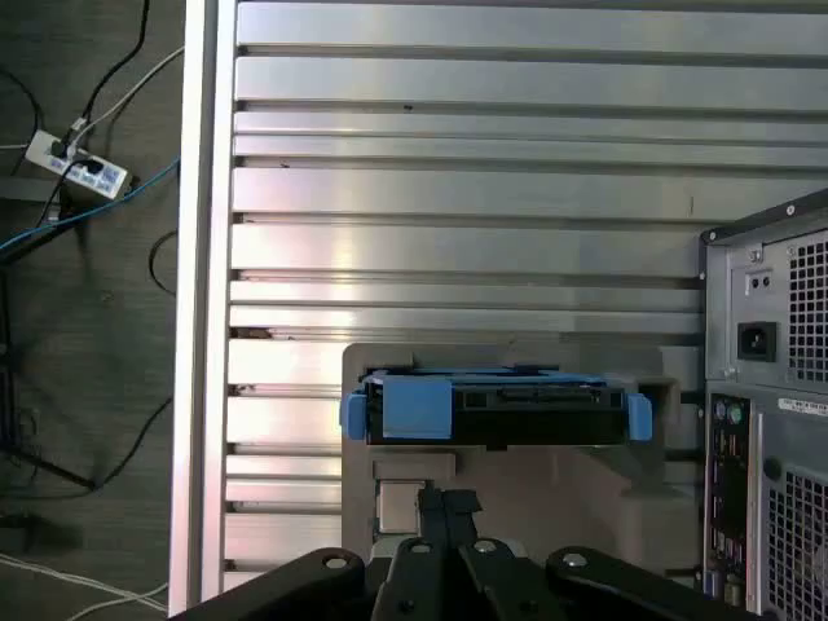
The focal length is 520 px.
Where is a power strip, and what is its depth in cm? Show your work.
Position in the image: (110, 180)
Endpoints: (72, 180), (85, 152)
Apparent span = sqrt((85 - 72)^2 + (180 - 152)^2) = 31 px
True span ≈ 7.2 cm
Distance from the camera = focal length * true span / apparent span = 520 * 7.2 / 31 = 120.8 cm
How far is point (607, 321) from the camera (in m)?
0.355
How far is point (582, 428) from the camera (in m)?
0.199
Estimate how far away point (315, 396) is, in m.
0.354
